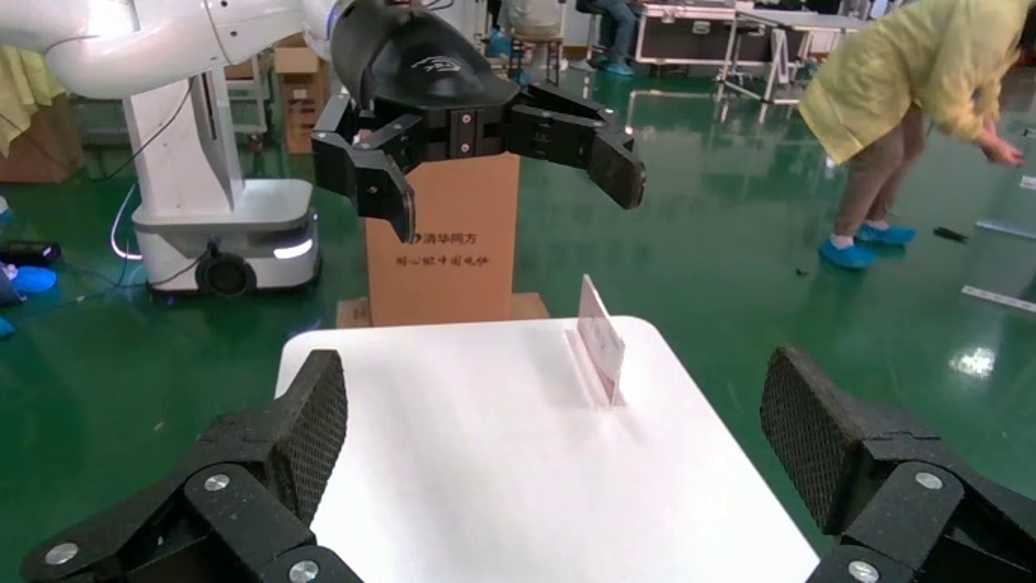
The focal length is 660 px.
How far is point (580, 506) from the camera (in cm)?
72.5
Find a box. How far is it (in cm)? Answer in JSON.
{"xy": [438, 275], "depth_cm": 157.9}
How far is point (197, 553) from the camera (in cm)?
9.6
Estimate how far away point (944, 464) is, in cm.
10.6
